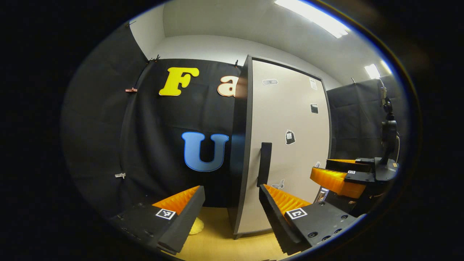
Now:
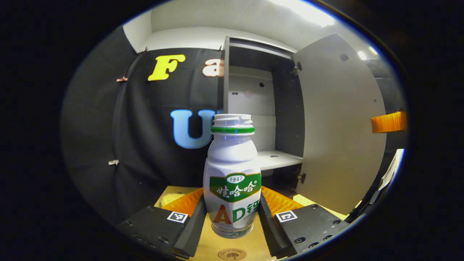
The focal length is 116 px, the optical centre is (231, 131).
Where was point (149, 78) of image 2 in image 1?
[160, 92]
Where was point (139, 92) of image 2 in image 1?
[149, 106]
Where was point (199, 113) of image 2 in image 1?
[212, 137]
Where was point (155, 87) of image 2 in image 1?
[166, 103]
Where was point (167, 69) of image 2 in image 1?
[180, 84]
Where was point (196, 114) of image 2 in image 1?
[209, 138]
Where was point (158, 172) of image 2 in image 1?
[166, 189]
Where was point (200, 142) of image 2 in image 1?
[211, 166]
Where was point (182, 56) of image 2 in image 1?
[196, 70]
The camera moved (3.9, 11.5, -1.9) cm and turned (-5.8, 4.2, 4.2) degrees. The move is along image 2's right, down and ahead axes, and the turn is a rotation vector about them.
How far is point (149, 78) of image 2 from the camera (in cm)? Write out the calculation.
Same point in image 1: (160, 92)
Lens distortion: too large to triangulate
Estimated depth ≈ 67.0 cm
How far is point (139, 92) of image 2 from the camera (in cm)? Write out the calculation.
Same point in image 1: (149, 106)
Lens distortion: too large to triangulate
Estimated depth ≈ 64.8 cm
